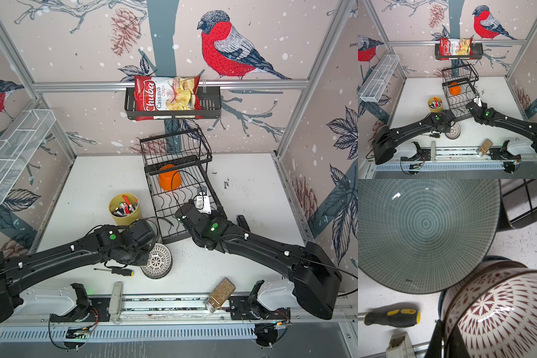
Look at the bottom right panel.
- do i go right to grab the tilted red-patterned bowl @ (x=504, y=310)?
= Yes.
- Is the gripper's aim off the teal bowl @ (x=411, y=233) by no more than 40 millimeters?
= No.
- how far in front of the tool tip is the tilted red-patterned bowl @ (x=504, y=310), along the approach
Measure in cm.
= 3.3
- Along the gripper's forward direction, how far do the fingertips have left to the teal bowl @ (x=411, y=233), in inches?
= 2.1
